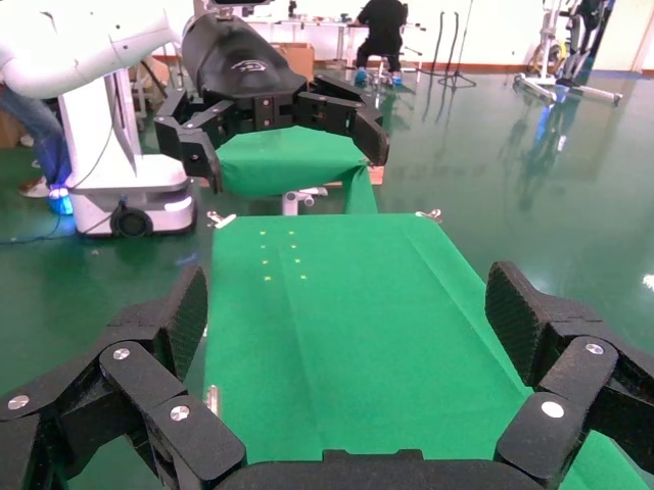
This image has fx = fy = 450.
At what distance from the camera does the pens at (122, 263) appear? Pens not visible.
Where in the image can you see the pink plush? Not visible.
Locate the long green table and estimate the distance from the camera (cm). (343, 307), 84cm
